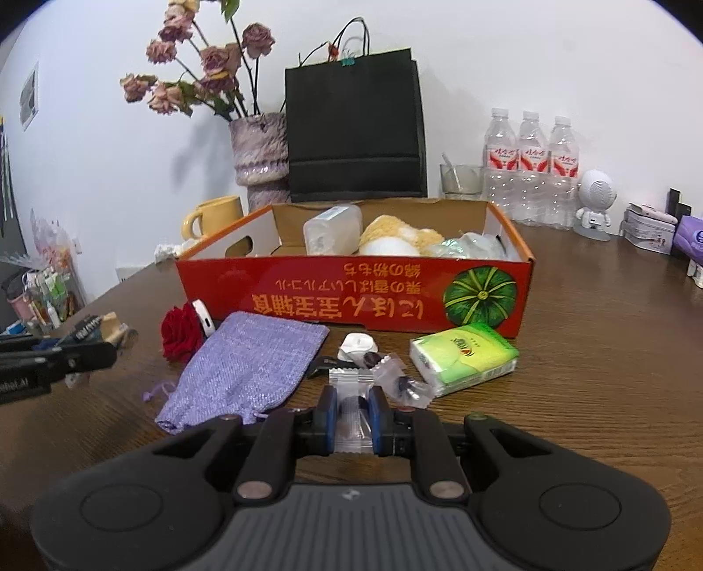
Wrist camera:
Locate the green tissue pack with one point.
(x=463, y=358)

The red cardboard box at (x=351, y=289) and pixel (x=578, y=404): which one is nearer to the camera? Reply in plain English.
Pixel (x=578, y=404) is closest.

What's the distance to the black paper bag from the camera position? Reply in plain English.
It's 50.6 cm away.

